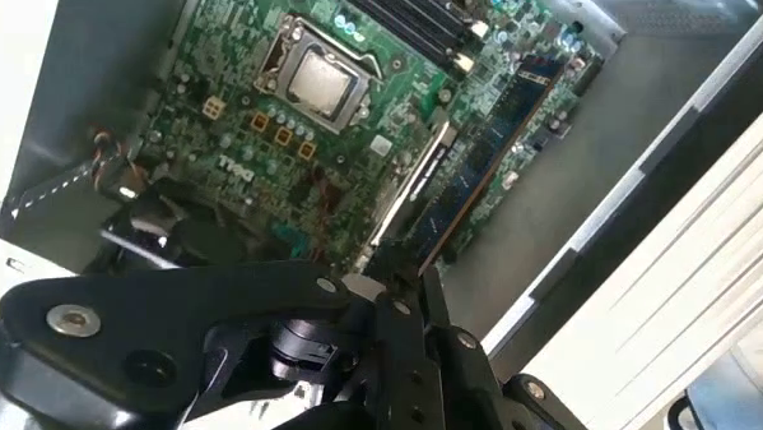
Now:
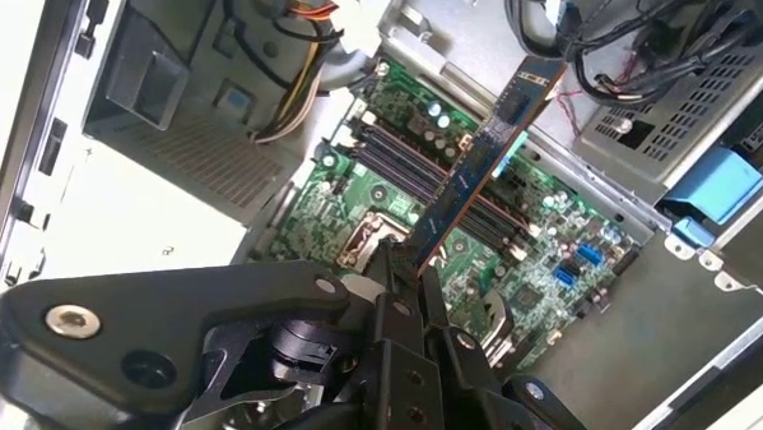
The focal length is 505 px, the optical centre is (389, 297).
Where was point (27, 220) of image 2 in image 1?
out of view
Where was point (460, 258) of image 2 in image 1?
[398, 79]
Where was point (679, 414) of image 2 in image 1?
[652, 179]
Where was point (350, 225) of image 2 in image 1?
[267, 37]
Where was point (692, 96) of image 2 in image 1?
out of view
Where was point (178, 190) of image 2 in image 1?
out of view
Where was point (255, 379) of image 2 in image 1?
on the gripper
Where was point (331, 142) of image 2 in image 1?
out of view
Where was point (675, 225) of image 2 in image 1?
out of view
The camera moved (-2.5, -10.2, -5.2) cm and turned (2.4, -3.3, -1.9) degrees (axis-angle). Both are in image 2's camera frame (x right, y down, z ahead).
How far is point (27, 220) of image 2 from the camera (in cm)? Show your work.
In image 1: out of view, so can't triangulate
Depth ≈ 23.1 cm
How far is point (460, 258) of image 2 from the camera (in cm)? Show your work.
In image 1: (398, 79)
Lens distortion: small
Corrected for the turn = (398, 79) rotated by (-2.4, 3.3, 1.9) degrees = (434, 104)
Disparity in y = 104 - 258 = -154 px
Pixels from centre = 104 - 297 = -193 px
Depth = (focal length * move down - pixels from centre * move ahead) / disparity = (505 * (-10.2) - (-193) * (-5.2)) / (-154) = (-5151 - 1003.6) / (-154) = -6154.6 / (-154) = 40.0 cm
